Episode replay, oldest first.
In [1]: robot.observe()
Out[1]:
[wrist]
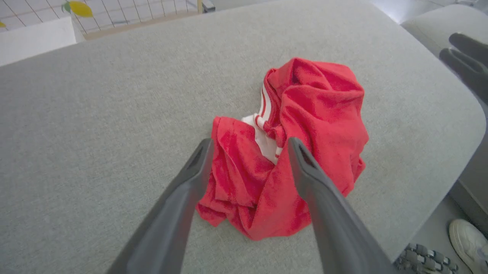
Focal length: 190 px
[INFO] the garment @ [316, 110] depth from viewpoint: 18.5 centimetres.
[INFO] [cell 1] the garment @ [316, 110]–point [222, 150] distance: 10.2 centimetres.
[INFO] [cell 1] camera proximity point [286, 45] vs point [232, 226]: Point [232, 226].
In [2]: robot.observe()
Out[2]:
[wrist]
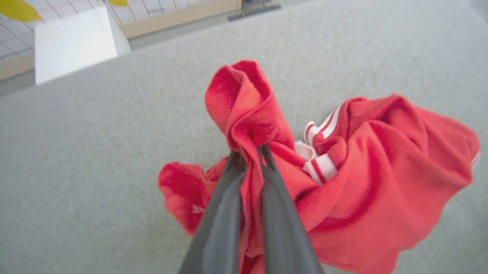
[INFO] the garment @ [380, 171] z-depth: 14.2 centimetres.
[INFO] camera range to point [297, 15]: 30.1 centimetres.
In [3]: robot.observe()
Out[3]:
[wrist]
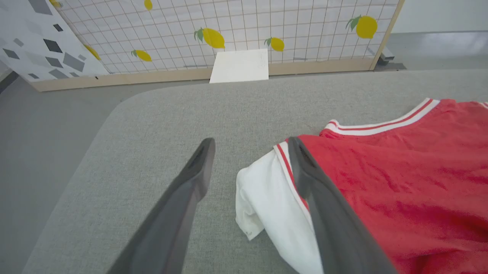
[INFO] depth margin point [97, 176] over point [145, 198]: 3.8 centimetres.
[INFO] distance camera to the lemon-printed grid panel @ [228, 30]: 72.4 centimetres.
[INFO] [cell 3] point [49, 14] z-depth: 67.8 centimetres.
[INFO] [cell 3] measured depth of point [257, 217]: 18.6 centimetres.
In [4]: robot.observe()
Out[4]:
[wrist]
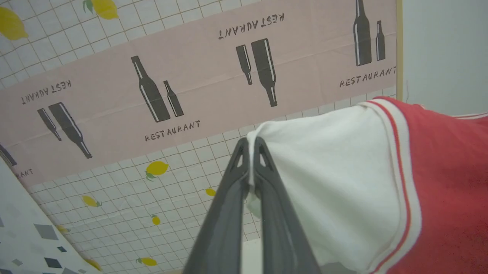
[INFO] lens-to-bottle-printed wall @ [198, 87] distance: 50.2 centimetres.
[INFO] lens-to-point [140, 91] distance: 49.7 centimetres.
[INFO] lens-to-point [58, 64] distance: 46.1 centimetres.
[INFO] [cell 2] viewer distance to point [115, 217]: 17.7 centimetres.
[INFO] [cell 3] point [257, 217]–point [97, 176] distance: 23.4 centimetres.
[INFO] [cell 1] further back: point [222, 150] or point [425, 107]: Point [425, 107].
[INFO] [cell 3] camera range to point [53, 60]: 86.4 centimetres.
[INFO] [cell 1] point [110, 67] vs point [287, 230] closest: Point [287, 230].
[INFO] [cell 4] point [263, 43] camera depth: 47.6 centimetres.
